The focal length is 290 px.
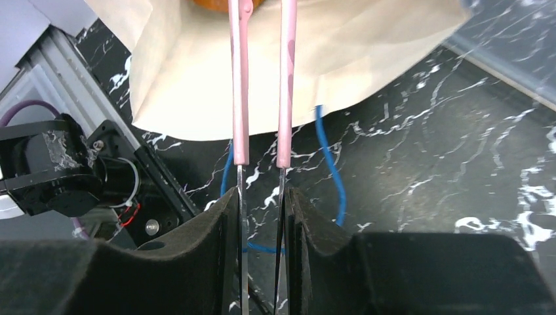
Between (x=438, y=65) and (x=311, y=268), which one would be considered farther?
(x=438, y=65)

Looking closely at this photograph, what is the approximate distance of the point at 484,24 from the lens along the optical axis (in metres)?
0.294

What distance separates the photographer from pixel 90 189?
0.282 meters

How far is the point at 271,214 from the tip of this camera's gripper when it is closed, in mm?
183

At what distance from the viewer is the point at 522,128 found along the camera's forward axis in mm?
271

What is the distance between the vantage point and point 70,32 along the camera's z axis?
47.8 cm

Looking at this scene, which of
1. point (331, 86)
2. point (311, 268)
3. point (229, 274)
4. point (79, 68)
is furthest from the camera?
point (79, 68)

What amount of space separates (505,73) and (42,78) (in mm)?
654

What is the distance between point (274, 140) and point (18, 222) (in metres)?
0.422

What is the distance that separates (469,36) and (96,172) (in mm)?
411

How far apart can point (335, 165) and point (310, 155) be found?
30 mm

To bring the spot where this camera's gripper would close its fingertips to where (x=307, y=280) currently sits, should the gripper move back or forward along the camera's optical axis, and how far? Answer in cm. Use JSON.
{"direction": "back", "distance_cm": 7.7}

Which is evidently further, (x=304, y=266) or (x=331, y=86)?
(x=331, y=86)

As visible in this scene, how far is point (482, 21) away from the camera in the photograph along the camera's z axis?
0.295 meters

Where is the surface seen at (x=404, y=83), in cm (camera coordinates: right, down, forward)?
(13.7, -8.3, 30.8)

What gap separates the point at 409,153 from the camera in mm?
295

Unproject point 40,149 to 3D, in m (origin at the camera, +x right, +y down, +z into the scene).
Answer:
(-0.216, -0.010, 0.255)

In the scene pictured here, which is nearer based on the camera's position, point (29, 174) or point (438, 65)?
point (29, 174)

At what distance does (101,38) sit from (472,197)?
551 millimetres

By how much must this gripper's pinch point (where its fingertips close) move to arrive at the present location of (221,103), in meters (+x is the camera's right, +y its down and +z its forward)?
(-0.040, -0.065, 0.092)

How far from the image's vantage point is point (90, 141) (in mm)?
413

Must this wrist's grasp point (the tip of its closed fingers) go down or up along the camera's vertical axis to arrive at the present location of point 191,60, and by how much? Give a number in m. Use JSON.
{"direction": "up", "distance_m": 0.103}

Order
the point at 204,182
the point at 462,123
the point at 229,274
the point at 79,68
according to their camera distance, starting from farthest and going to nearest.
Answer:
the point at 79,68 → the point at 204,182 → the point at 462,123 → the point at 229,274

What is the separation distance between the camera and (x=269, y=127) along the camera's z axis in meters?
0.233

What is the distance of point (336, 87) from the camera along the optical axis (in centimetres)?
21.2

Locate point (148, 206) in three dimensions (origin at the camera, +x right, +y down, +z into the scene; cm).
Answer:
(-16.9, 6.0, 36.8)

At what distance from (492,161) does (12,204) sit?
44.5 centimetres
